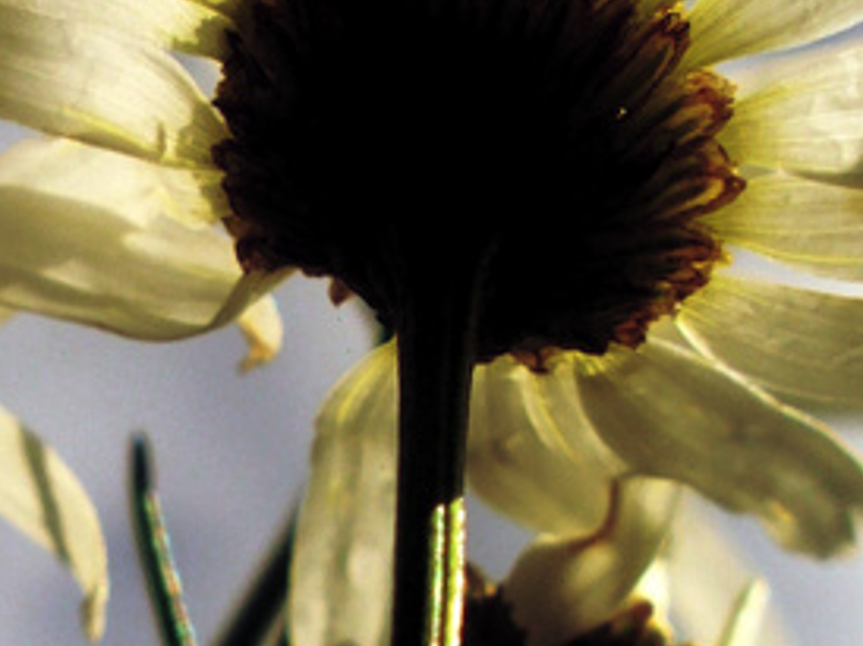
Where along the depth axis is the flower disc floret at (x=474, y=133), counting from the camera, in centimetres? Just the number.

6.0

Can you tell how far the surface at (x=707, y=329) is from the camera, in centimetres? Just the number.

6.5

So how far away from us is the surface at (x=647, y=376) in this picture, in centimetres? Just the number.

6.5

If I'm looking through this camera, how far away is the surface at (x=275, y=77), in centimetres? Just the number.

6.3

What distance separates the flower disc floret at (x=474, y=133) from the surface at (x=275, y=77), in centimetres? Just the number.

0.5

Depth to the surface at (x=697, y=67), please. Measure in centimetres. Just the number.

6.4

